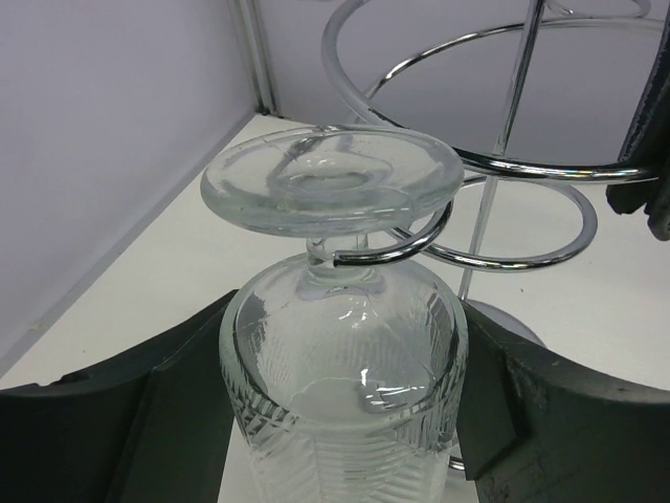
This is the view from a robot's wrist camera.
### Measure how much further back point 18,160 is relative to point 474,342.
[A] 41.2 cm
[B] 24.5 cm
B

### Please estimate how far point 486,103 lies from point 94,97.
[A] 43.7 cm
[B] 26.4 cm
A

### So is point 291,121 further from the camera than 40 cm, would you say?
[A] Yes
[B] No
A

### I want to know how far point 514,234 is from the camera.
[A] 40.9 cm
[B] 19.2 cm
A

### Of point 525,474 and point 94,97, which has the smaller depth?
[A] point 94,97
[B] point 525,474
B

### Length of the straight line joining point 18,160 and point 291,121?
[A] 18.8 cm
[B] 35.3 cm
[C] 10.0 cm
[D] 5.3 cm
B

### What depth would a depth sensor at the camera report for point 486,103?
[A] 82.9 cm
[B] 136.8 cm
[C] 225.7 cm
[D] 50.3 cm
D

